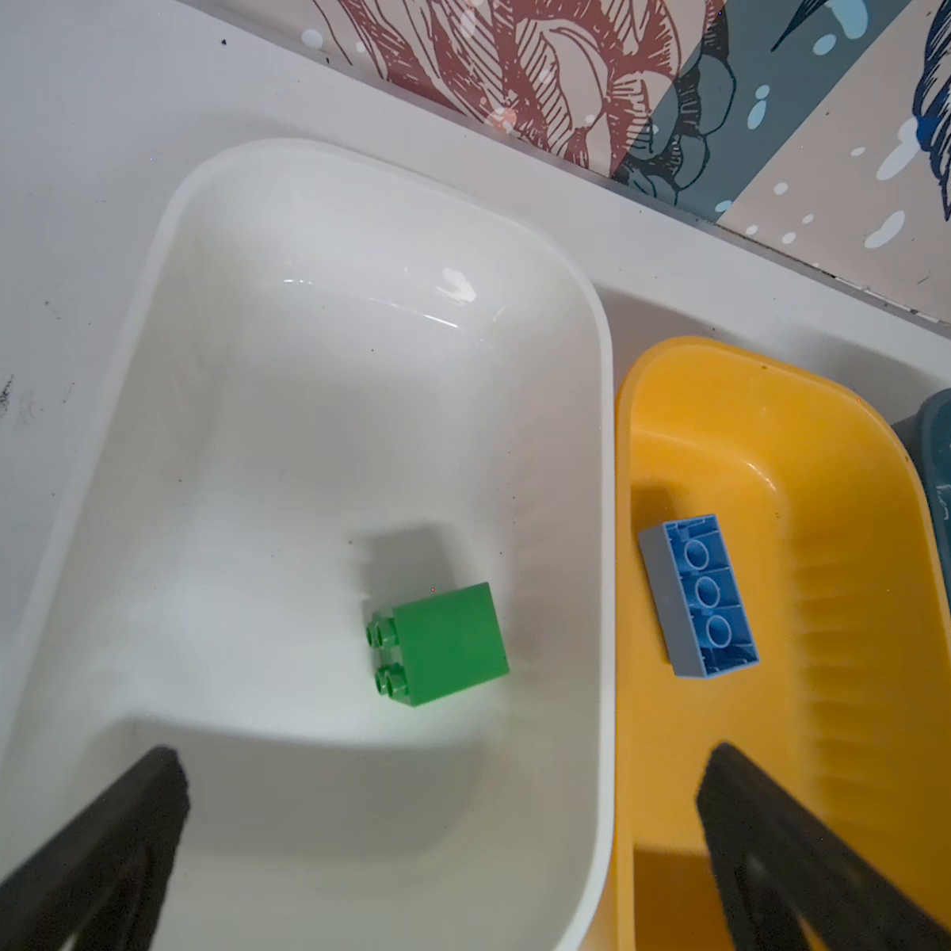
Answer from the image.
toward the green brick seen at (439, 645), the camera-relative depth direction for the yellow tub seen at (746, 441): closer
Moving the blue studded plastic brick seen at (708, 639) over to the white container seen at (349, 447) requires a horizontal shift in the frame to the left.
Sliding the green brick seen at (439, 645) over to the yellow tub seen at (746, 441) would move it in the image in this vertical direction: up.
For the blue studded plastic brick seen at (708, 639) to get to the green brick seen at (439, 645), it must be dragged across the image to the left.
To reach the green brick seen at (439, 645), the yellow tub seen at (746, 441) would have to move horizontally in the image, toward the left.
